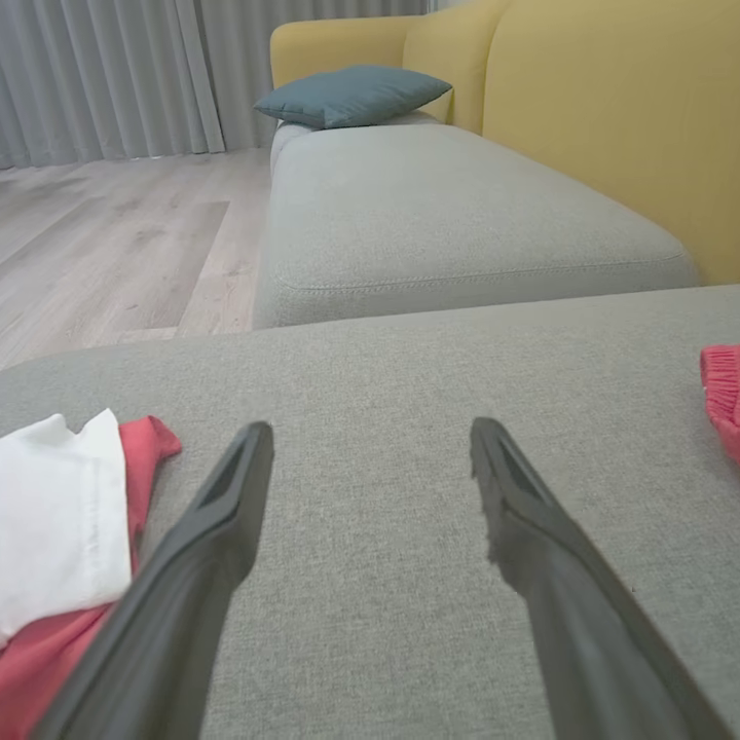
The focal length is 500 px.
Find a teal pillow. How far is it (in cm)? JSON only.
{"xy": [357, 96], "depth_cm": 149.4}
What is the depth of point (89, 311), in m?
1.341
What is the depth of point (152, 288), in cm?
145.8
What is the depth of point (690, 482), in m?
0.234
